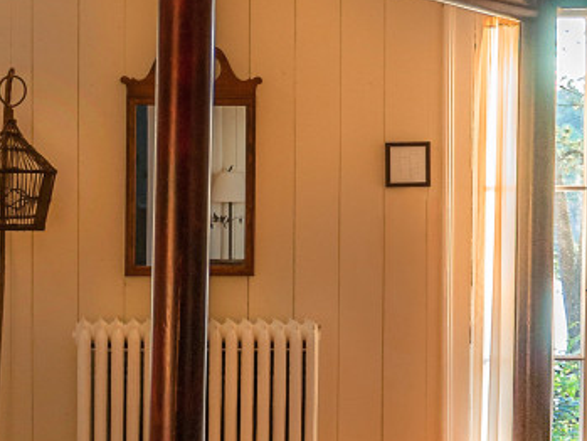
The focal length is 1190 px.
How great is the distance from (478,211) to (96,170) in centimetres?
155

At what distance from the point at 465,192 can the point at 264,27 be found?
1.05m

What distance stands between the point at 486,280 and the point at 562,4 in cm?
257

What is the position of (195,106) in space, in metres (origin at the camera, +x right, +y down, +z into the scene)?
(-0.13, -0.15, 1.57)

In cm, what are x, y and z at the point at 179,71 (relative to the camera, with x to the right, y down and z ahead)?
(-15, -20, 156)

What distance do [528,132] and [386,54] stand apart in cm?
247

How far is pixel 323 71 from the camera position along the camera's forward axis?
4831mm

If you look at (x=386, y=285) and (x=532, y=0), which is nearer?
(x=532, y=0)

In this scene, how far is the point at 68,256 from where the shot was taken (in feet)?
15.4

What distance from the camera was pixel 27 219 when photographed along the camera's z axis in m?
4.46

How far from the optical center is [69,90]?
466 centimetres

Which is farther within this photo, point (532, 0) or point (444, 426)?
point (444, 426)

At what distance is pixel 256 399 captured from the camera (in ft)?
15.6

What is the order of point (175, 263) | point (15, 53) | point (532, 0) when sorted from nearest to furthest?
point (175, 263) → point (532, 0) → point (15, 53)

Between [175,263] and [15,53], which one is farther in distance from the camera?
[15,53]

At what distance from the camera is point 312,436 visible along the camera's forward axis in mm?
4690

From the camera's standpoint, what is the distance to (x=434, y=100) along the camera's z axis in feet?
16.1

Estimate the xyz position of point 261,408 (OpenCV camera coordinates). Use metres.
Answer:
(-0.13, 0.72, 4.67)

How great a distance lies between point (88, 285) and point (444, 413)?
1.52m

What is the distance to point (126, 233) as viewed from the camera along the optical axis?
4.68 metres

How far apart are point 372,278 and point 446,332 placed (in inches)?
14.3

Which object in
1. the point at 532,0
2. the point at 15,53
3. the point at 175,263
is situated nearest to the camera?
the point at 175,263

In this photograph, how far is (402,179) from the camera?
16.0 feet
